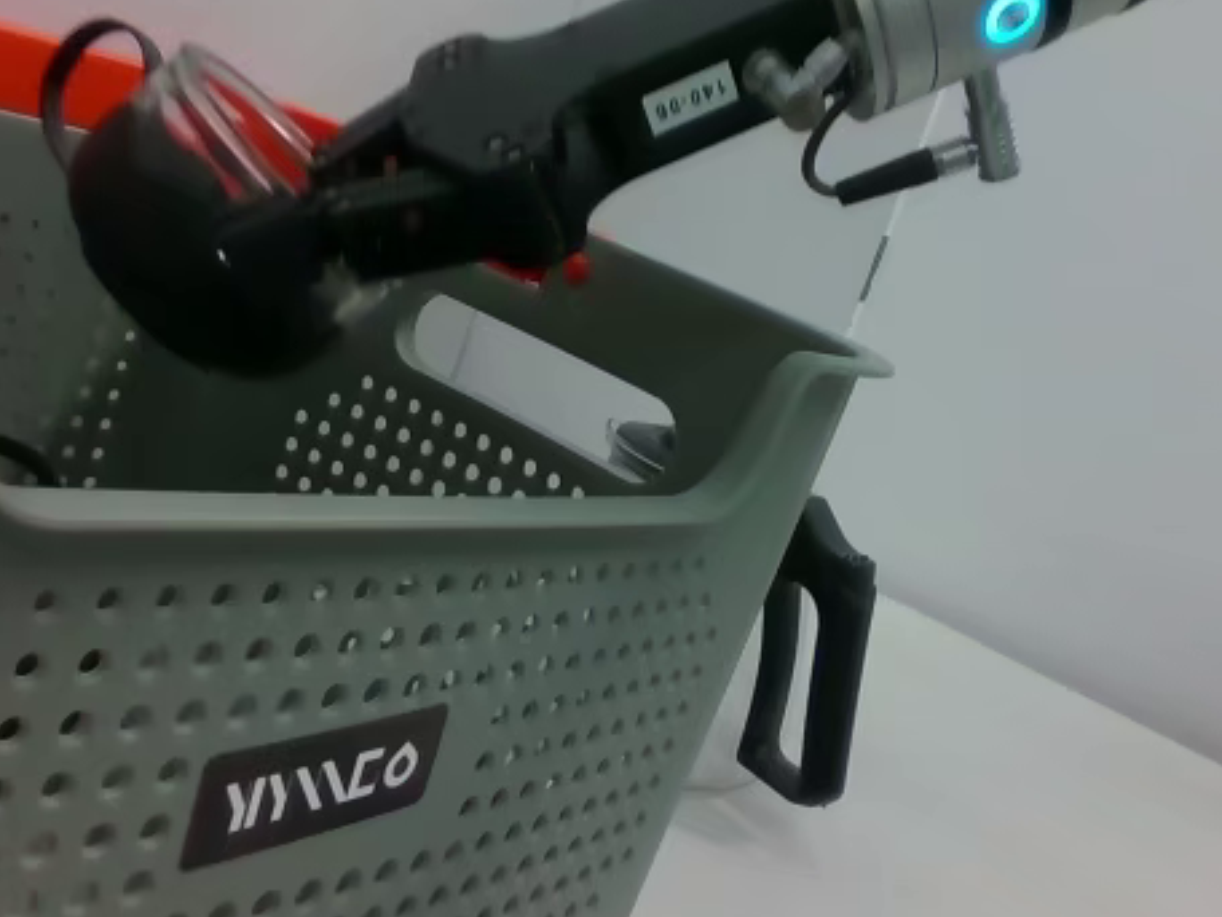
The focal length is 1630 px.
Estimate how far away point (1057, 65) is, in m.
0.975
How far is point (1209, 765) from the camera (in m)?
0.886
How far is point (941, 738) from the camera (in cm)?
77.5
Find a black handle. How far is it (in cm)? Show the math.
Pixel: (826, 567)
Edge pixels: (786, 797), (835, 522)
Apparent span = √((835 − 786)² + (797 − 522)²) = 279 px
Real span ≈ 10.0 cm
Distance from the camera = focal length × real span / apparent span = 1630 × 10.0 / 279 = 58.4 cm
